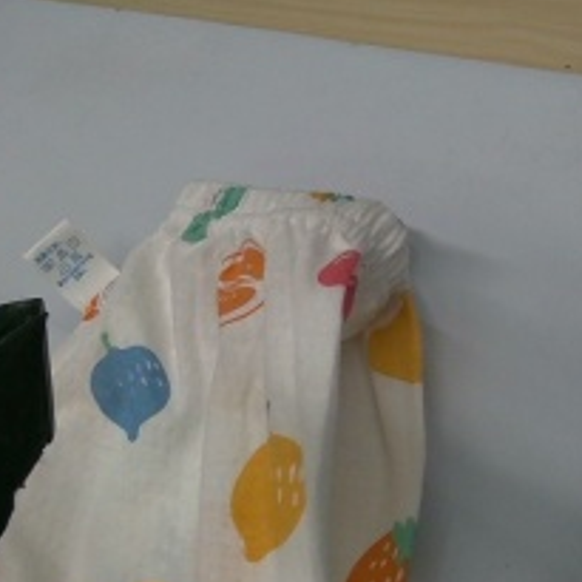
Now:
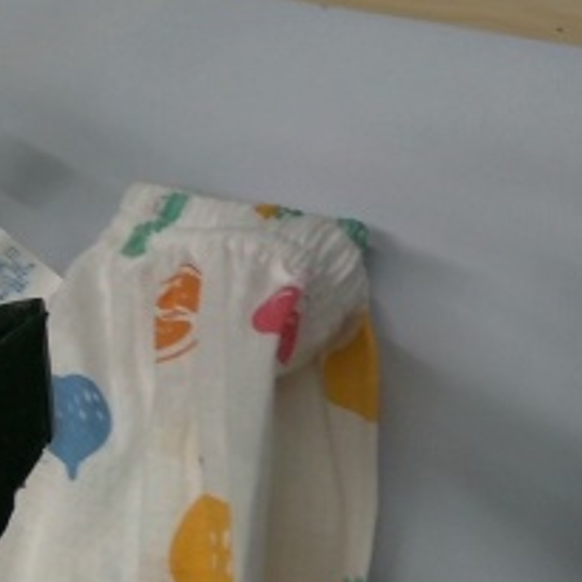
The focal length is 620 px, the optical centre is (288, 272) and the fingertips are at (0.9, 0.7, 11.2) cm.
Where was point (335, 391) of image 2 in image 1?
[379, 363]
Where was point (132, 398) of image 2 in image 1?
[191, 365]
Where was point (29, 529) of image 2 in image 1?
[86, 490]
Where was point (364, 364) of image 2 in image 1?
[408, 337]
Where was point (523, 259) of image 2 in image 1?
[546, 251]
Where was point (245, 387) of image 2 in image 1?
[313, 333]
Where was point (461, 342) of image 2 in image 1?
[493, 321]
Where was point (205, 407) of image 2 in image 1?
[273, 356]
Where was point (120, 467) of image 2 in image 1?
[179, 428]
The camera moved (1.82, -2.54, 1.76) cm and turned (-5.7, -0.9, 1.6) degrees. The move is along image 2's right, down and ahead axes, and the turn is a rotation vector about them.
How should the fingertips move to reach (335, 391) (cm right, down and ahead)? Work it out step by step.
Match in image 1: (379, 363)
Lens distortion: small
With the camera's turn undone = (379, 363) rotated by (5.7, 0.9, -1.6) degrees = (390, 298)
Shift in y = 298 - 391 = -93 px
Pixels from centre = 298 - 272 = 26 px
Depth = (focal length · move down - pixels from centre · move ahead) / shift = (620 · (-2.54) - 26 · 1.76) / (-93) = (-1574.8 - 45.76) / (-93) = -1620.56 / (-93) = 17.4 cm
Right of the camera = (x - centre x) · depth / focal length = (335 - 288) · 17.4 / 620 = 1.3 cm
Down from the camera = (y - centre y) · depth / focal length = (391 - 272) · 17.4 / 620 = 3.3 cm
From the fingertips = (right, down, depth) - fingertips = (1.3, 3.3, 17.4) - (0.9, 0.7, 11.2) = (0.4, 2.6, 6.2) cm
Is that point where the fingertips would close? no
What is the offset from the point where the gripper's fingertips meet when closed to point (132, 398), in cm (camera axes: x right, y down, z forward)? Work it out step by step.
Match in image 1: (191, 365)
Lens distortion: small
With the camera's turn undone = (191, 365) rotated by (5.7, 0.9, -1.6) degrees = (204, 305)
Shift in y = 305 - 398 = -93 px
Pixels from centre = 305 - 272 = 33 px
Depth = (focal length · move down - pixels from centre · move ahead) / shift = (620 · (-2.54) - 33 · 1.76) / (-93) = (-1574.8 - 58.08) / (-93) = -1632.88 / (-93) = 17.6 cm
Right of the camera = (x - centre x) · depth / focal length = (132 - 288) · 17.6 / 620 = -4.4 cm
Down from the camera = (y - centre y) · depth / focal length = (398 - 272) · 17.6 / 620 = 3.6 cm
From the fingertips = (right, down, depth) - fingertips = (-4.4, 3.6, 17.6) - (0.9, 0.7, 11.2) = (-5.3, 2.9, 6.4) cm
Is that point where the fingertips would close? no
